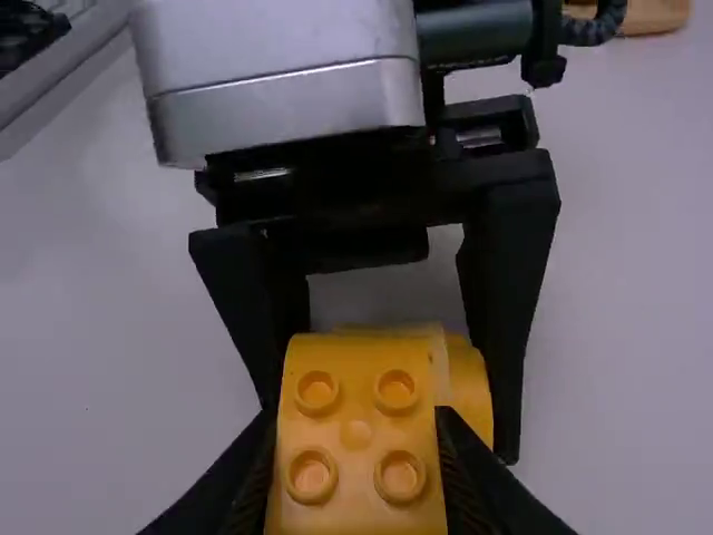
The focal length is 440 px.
Q: which one is more distant pixel (202, 182) or the studded yellow block at pixel (357, 436)
A: Looks like pixel (202, 182).
Q: 20 inches — is pixel (559, 154) closer than that to the camera? (Y/N)
A: Y
Q: Quick check: how far is the studded yellow block at pixel (357, 436) from pixel (559, 154), in inches?
A: I'd say 8.9 inches.
